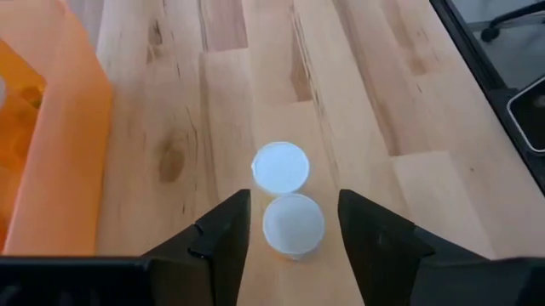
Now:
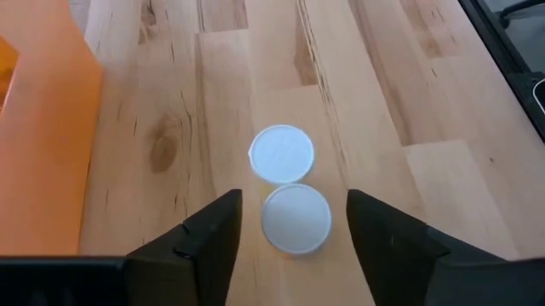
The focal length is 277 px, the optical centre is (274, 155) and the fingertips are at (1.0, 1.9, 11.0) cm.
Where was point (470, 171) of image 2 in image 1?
[452, 180]
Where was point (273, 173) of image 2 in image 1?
[273, 185]
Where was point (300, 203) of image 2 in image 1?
[297, 211]
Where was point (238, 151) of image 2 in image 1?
[241, 163]
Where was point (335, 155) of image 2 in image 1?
[329, 165]
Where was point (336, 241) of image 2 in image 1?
[329, 244]
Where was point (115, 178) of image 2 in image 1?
[127, 187]
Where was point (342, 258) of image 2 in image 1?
[334, 260]
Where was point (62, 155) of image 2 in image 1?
[81, 168]
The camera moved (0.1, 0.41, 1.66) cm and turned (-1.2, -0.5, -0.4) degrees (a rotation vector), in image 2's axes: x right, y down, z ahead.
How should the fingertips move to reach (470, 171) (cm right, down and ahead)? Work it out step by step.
Match in image 1: (452, 180)
Lens distortion: small
Corrected for the turn = (452, 180) rotated by (1.2, 0.5, 0.4) degrees = (455, 176)
Shift in x = 455 - 470 = -15 px
Pixels from centre = 455 - 274 = 181 px
Depth = (focal length * move right - pixels from centre * move ahead) / shift = (277 * 0.1 - 181 * 1.66) / (-15) = (27.7 - 300.46) / (-15) = -272.76 / (-15) = 18.2 cm
Right of the camera: about 13.1 cm
Down from the camera: about 1.1 cm
Offset = (right, down, depth) - fingertips = (13.1, 1.1, 18.2) - (1.0, 1.9, 11.0) = (12.1, -0.8, 7.2) cm
Is that point where the fingertips would close? no
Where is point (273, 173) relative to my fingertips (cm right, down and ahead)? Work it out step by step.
Match in image 1: (273, 185)
Lens distortion: small
Corrected for the turn = (273, 185) rotated by (1.2, 0.5, 0.4) degrees = (275, 179)
Shift in y = 179 - 173 = 6 px, too small to triangulate
Depth: about 10.3 cm
Right of the camera = (x - centre x) * depth / focal length = (273 - 274) * 10.3 / 277 = 0.0 cm
Down from the camera = (y - centre y) * depth / focal length = (173 - 155) * 10.3 / 277 = 0.7 cm
Offset = (right, down, depth) - fingertips = (0.0, 0.7, 10.3) - (1.0, 1.9, 11.0) = (-1.0, -1.2, -0.7) cm
Is that point where the fingertips would close? maybe
